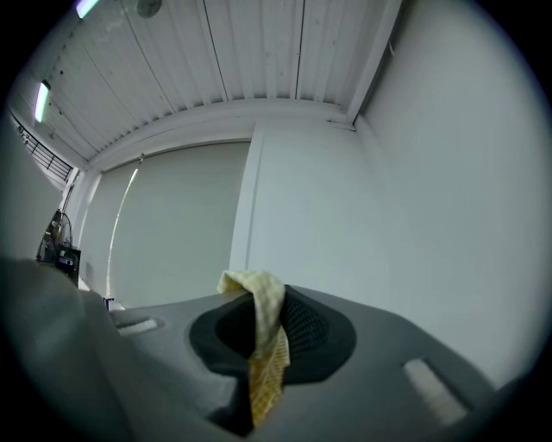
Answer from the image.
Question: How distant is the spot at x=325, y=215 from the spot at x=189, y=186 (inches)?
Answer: approx. 45.0 inches

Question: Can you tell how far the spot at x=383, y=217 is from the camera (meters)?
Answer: approx. 0.764 meters

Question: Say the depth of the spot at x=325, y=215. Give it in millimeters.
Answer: approx. 773 millimeters

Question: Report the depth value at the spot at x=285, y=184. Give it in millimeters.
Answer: approx. 846 millimeters

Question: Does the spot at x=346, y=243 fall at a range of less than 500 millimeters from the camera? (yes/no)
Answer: no

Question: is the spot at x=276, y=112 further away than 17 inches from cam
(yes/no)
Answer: yes

